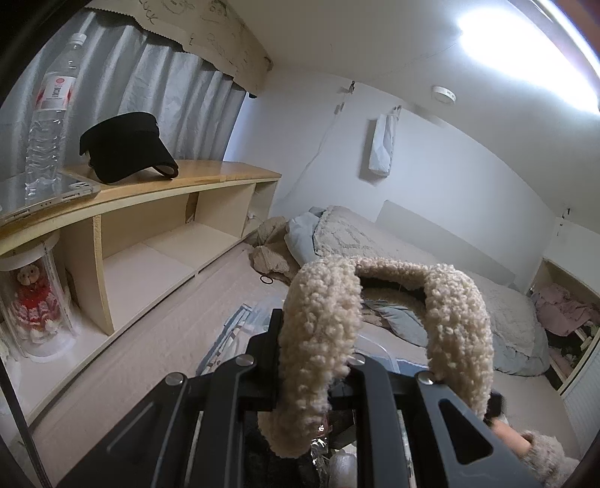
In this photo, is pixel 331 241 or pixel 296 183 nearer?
pixel 331 241

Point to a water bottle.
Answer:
[49, 124]

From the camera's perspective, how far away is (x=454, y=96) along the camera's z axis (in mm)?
598

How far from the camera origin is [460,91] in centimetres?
54.6

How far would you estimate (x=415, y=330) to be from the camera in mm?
762

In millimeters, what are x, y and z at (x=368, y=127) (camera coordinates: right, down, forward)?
(362, -664, 1005)

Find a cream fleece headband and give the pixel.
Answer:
(322, 338)

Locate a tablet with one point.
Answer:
(53,195)

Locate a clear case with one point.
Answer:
[36,304]

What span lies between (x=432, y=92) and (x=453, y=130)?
1.240ft

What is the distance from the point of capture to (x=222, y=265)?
2.562ft

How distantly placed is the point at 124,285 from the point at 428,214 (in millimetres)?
1351

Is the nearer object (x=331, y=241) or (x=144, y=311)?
(x=144, y=311)

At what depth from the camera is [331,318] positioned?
0.08 m

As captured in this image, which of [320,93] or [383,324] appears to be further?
[320,93]

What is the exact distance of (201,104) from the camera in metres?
0.70

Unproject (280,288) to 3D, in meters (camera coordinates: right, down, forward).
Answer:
(-0.059, 0.113, 0.800)

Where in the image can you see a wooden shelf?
[180,195]

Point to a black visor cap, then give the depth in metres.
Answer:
[128,150], 0.266 metres

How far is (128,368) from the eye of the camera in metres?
0.31

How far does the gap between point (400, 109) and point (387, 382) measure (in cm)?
127.3

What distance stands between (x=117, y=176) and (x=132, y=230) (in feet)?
1.44

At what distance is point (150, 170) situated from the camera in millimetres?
384
